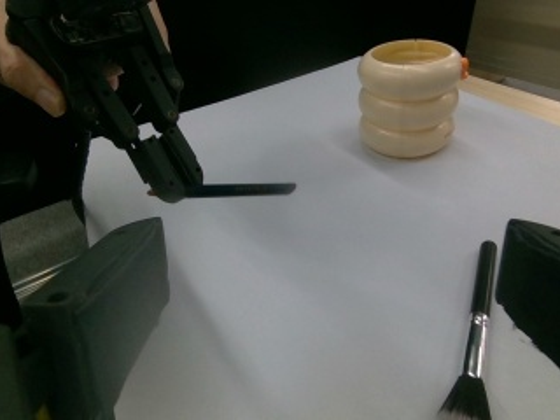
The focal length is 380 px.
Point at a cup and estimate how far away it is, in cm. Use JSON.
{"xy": [412, 70], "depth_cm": 34.7}
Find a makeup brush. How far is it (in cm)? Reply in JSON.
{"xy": [461, 399], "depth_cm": 19.7}
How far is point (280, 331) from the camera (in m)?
0.26
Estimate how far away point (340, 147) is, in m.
0.44
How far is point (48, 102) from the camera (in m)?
0.19
